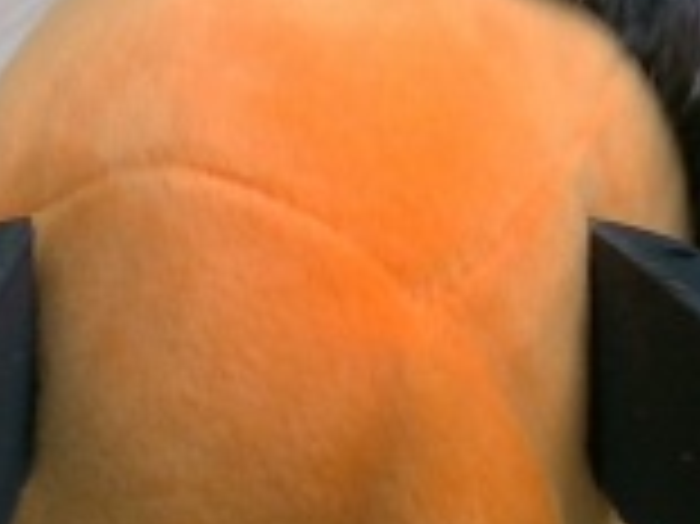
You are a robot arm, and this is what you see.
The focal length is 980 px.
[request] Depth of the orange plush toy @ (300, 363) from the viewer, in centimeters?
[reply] 8.5
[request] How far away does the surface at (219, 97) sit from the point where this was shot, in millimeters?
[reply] 89
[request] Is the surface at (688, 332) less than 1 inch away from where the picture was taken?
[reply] nope
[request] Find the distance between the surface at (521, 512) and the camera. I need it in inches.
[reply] 3.4
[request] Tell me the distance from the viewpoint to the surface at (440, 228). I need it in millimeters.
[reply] 94
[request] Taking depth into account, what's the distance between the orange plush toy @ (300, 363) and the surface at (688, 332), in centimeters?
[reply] 3.2
